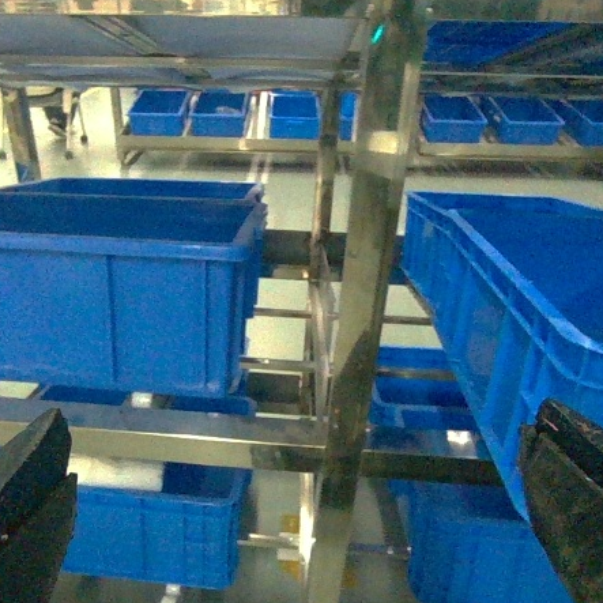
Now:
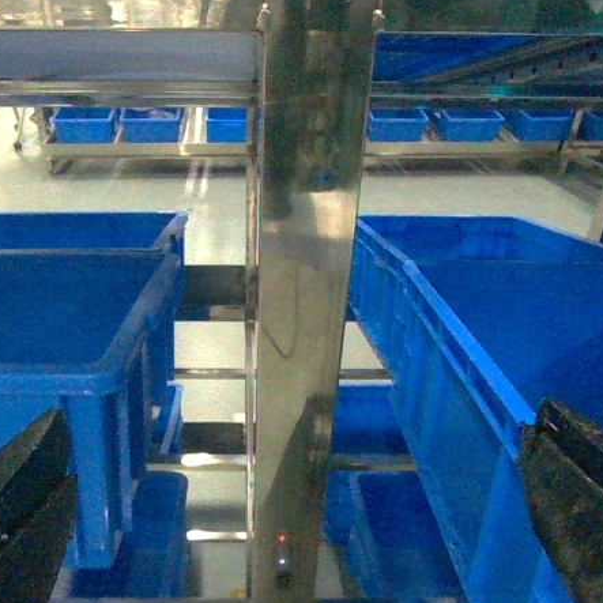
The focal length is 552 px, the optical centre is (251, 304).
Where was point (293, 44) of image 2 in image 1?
[385, 19]
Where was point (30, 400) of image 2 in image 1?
[182, 266]
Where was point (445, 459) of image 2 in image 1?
[472, 348]
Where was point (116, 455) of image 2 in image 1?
[231, 318]
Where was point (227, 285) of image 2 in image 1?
[294, 248]
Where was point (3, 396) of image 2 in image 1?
[165, 262]
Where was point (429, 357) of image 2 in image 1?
[464, 278]
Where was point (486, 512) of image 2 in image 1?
[497, 363]
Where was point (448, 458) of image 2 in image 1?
[474, 346]
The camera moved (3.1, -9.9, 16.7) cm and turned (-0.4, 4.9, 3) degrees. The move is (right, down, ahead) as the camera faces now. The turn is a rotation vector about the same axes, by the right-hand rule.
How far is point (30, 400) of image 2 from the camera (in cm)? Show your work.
Same point in image 1: (182, 266)
Lens distortion: small
Without the rotation = (182, 266) rotated by (0.4, -4.9, -3) degrees = (131, 267)
Disparity in y = 267 − 400 = -133 px
Pixels from centre = 267 − 304 = -37 px
Depth = (focal length × move down − pixels from centre × move ahead) / disparity = (552 × (-9.9) − (-37) × 16.7) / (-133) = (-5464.8 − (-617.9)) / (-133) = -4846.9 / (-133) = 36.4 cm
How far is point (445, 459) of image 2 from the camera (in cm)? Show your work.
Same point in image 1: (472, 348)
Lens distortion: small
Without the rotation = (472, 348) rotated by (0.4, -4.9, -3) degrees = (421, 333)
Disparity in y = 333 − 459 = -126 px
Pixels from centre = 333 − 304 = 29 px
Depth = (focal length × move down − pixels from centre × move ahead) / disparity = (552 × (-9.9) − 29 × 16.7) / (-126) = (-5464.8 − 484.3) / (-126) = -5949.1 / (-126) = 47.2 cm
